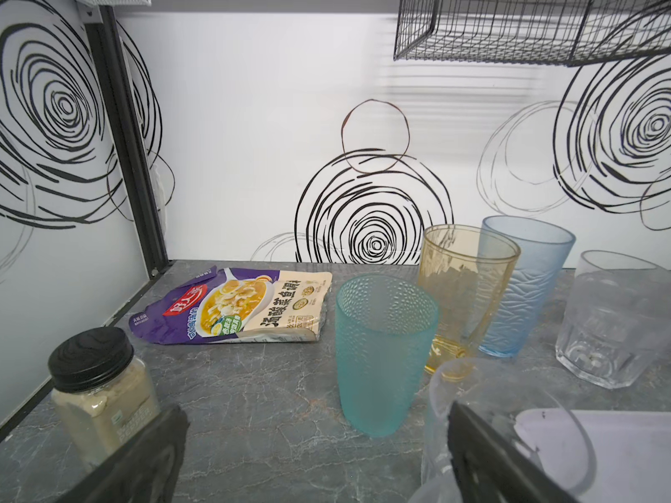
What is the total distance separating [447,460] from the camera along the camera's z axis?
0.20 m

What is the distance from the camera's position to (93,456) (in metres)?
0.18

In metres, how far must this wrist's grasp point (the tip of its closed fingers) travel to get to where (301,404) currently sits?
0.20

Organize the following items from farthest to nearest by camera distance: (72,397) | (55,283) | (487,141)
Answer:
(487,141), (55,283), (72,397)

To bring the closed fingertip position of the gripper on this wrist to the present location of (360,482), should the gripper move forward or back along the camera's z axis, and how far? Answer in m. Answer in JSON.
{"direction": "forward", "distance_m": 0.121}

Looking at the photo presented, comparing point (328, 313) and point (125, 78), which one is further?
point (125, 78)

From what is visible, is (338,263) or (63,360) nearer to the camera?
(63,360)

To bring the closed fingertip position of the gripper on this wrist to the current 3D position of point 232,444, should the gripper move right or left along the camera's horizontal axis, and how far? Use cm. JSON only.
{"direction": "left", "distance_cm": 8.2}

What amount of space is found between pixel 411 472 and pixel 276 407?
0.412 feet

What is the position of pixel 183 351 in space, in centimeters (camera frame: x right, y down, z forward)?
(-17.7, 10.9, 31.5)

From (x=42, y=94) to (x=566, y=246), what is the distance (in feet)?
1.98

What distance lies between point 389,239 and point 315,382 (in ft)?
1.15

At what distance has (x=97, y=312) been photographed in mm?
403

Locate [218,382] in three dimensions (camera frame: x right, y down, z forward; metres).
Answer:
(-0.121, 0.127, 0.283)

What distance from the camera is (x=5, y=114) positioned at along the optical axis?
0.921ft

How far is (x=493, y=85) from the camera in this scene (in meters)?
0.49

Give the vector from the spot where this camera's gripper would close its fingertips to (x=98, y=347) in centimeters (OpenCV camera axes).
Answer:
(-14.8, 0.7, 7.8)

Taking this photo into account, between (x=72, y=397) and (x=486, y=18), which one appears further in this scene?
(x=486, y=18)

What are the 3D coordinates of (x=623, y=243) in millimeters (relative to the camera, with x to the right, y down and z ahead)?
(570, -14, 598)

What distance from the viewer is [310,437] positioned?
0.795 ft

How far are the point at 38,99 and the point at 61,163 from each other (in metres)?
0.07

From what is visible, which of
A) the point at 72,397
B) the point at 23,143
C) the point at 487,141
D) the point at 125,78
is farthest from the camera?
the point at 487,141

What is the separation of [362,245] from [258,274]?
0.23 metres

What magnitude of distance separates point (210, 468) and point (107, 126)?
481mm

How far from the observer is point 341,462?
0.743ft

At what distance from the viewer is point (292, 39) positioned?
1.459 feet

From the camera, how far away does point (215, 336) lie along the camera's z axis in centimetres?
31.3
